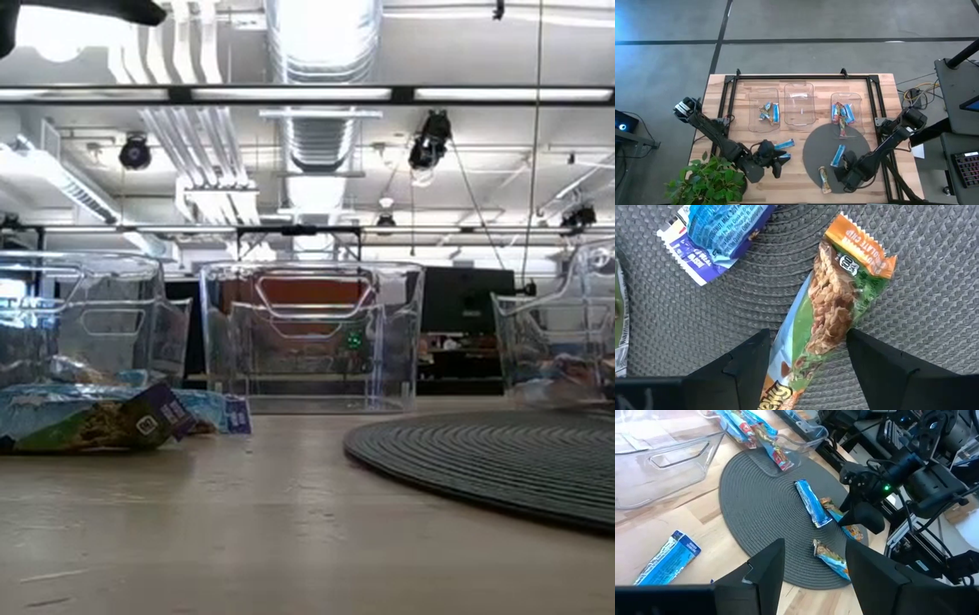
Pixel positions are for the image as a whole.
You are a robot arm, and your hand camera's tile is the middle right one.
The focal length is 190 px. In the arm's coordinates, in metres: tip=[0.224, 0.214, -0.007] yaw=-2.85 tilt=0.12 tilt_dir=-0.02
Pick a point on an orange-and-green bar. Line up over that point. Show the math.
Orange-and-green bar: at (828, 310)
Going straight down, the gripper lands at: (814, 339)
Gap right in the picture ≈ 0.007 m
Gap up in the picture ≈ 0.022 m
Picture right, in the arm's axes = (cos(yaw), sin(yaw)) = (cos(-2.85), sin(-2.85)) = (-0.958, -0.287)
Picture up, in the arm's axes = (-sin(yaw), cos(yaw)) = (0.287, -0.958)
Move = gap right × picture right + gap up × picture up = 0.007 × (-0.958, -0.287) + 0.022 × (0.287, -0.958) = (0.000, -0.023) m
Target = tip + move = (0.224, 0.214) + (0.000, -0.023) = (0.224, 0.191) m
Length of the move = √(0.000² + (-0.023)²) = 0.023 m
Already lined up (within 0.02 m)? 0.023 ≥ 0.02, so no
